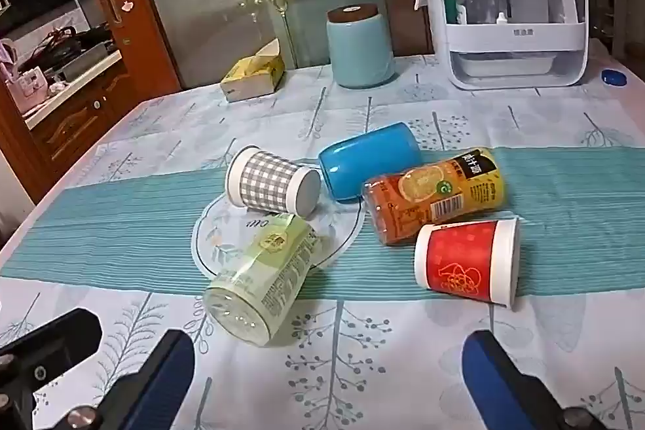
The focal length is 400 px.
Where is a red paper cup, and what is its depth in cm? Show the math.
Position in the image: (474, 258)
Opposite edges: (467, 222), (467, 297)
Size in pixels = 297 - 222 = 75 px
True size ≈ 5.6 cm
Distance from the camera = focal length * true size / size in pixels = 400 * 5.6 / 75 = 29.9 cm
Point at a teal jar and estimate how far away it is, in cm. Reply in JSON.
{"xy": [357, 33], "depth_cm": 60.0}
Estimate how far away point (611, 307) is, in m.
0.268
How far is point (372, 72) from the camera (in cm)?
64.6
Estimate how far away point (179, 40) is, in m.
0.836
